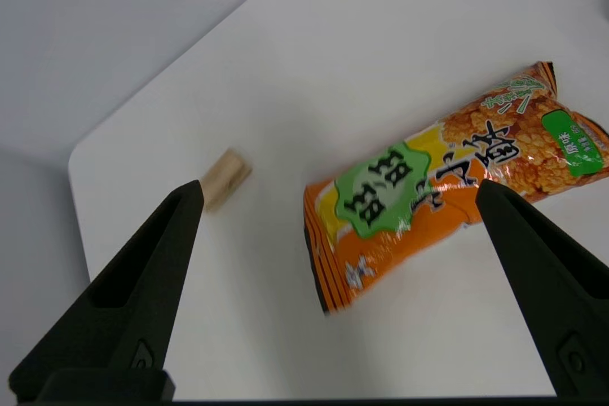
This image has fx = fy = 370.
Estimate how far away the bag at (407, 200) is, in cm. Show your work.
Real span ~ 20.6 cm
Endpoints: (307, 247), (586, 117)
Span in the image = sqrt((586 - 307)**2 + (247 - 117)**2) = 308 px
Depth = focal length * real span / span in the image = 370 * 20.6 / 308 = 24.7 cm
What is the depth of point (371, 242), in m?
0.245
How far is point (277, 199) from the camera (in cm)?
34.0
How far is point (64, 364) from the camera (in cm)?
6.2
